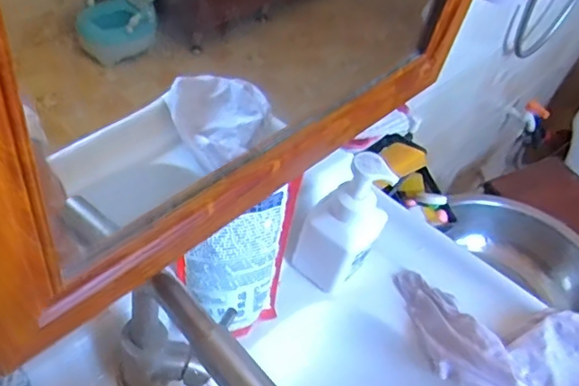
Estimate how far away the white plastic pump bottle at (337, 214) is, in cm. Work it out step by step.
Endpoints: (386, 161), (307, 279)
True size: about 16.4 cm
Size in the image = sqrt((386 - 307)^2 + (279 - 161)^2) = 142 px
Focal length: about 560 px
Distance from the camera = focal length * true size / size in the image = 560 * 16.4 / 142 = 64.7 cm
